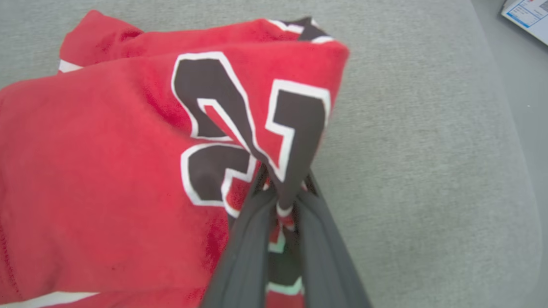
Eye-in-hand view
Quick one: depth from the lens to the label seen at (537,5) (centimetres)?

44.6 cm

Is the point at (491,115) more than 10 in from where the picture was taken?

no

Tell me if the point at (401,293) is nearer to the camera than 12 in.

yes

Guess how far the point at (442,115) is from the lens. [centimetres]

18.0 cm

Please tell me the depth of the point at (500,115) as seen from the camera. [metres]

0.179 m

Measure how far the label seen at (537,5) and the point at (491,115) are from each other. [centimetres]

55.5 cm

